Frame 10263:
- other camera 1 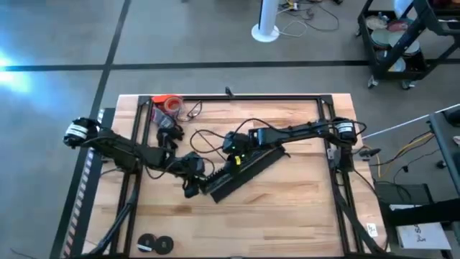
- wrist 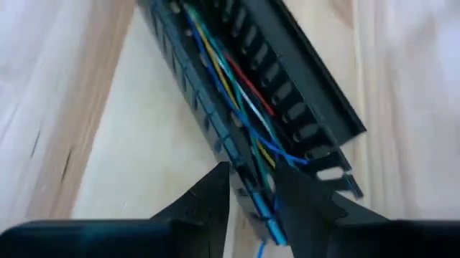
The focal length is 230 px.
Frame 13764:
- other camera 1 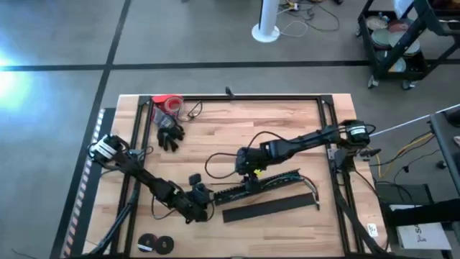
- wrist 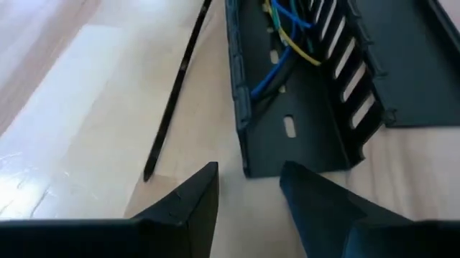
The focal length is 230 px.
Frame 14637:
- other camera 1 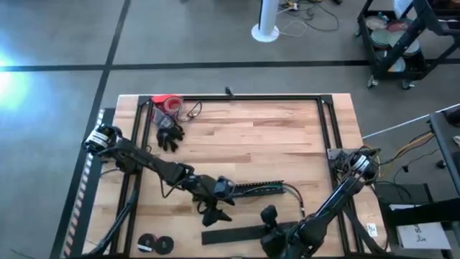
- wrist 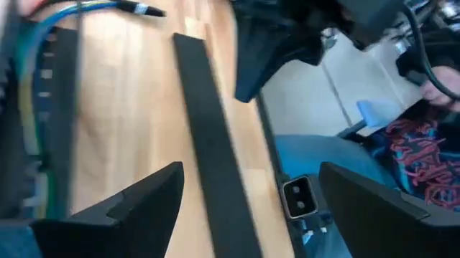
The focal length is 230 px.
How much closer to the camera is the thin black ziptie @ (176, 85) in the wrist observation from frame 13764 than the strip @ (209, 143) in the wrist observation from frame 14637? 0.156 m
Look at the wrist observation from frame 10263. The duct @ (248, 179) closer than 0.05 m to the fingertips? Yes
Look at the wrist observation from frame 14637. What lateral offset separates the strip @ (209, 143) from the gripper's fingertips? Left by 0.040 m
